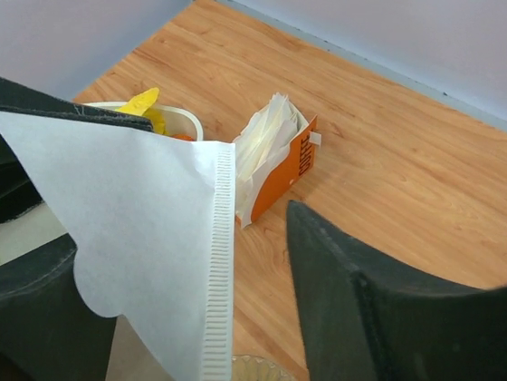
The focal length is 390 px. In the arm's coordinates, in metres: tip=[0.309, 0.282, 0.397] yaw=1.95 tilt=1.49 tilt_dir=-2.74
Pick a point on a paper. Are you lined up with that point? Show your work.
Paper: pixel (137, 186)
Where the gripper would land, going straight down: (193, 208)
Error right in the image ≈ -0.014 m
Error up in the image ≈ -0.003 m
Image right, in the arm's axes = (cos(yaw), sin(yaw)) = (cos(1.95), sin(1.95)) = (-0.370, 0.929)
Image up, in the arm's axes = (-sin(yaw), cos(yaw)) = (-0.929, -0.370)
Move = error right × image right + error up × image up = -0.014 × (-0.370, 0.929) + (-0.003) × (-0.929, -0.370) = (0.008, -0.012) m
Goal = tip + move = (0.309, 0.282) + (0.008, -0.012) = (0.317, 0.270) m
Distance to move = √(0.008² + (-0.012)²) = 0.014 m
Lined up (within 0.02 m)? 0.014 < 0.02, so yes
